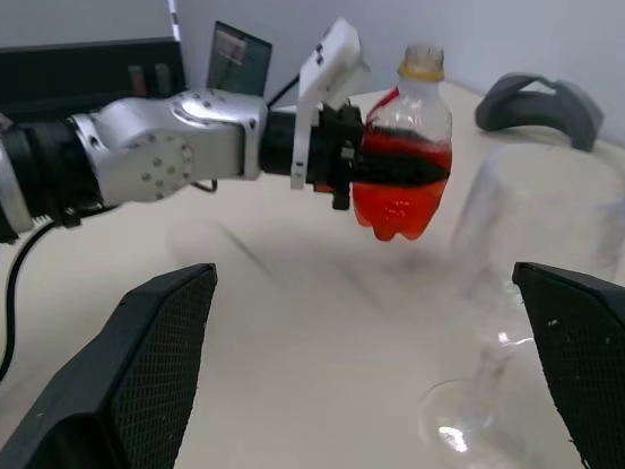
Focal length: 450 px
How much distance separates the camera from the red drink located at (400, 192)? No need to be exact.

13 in

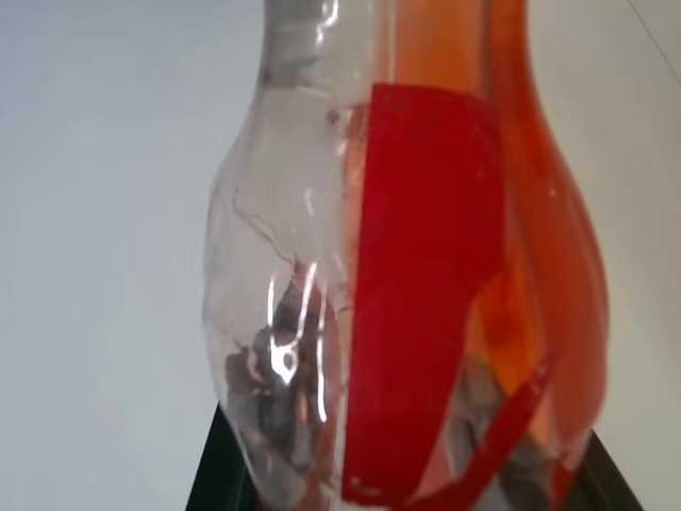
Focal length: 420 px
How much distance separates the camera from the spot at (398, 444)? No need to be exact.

3 in

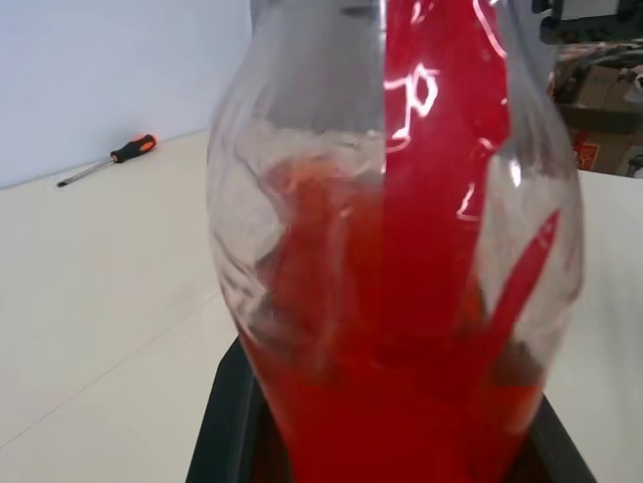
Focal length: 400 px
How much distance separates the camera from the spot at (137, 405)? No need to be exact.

10 in

